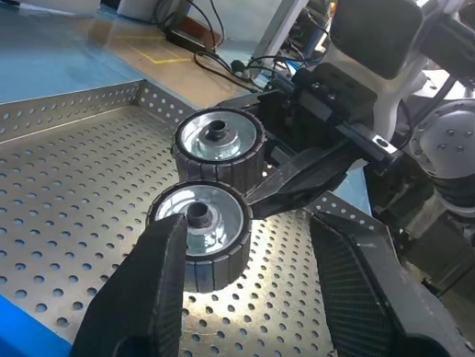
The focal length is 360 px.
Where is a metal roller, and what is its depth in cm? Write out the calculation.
Pixel: (220, 142)
Edges: (174, 137), (264, 156)
Size in pixels = sqrt((264 - 174)^2 + (156 - 137)^2) = 92 px
Real size ≈ 3.8 cm
Depth = focal length * real size / size in pixels = 360 * 3.8 / 92 = 14.9 cm
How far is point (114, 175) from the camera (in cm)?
34.0
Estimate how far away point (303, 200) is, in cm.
16.1
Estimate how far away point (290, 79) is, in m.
0.19
